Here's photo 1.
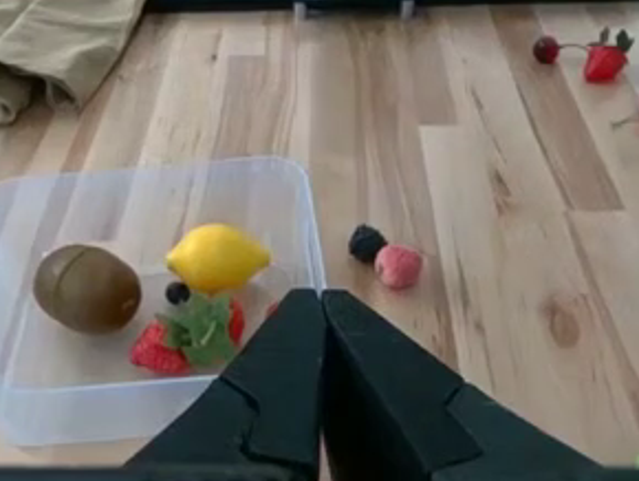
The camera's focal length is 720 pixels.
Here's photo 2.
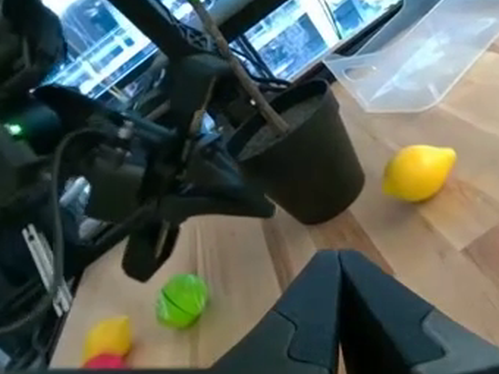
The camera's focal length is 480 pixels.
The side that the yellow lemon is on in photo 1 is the left.
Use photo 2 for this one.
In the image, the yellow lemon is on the right.
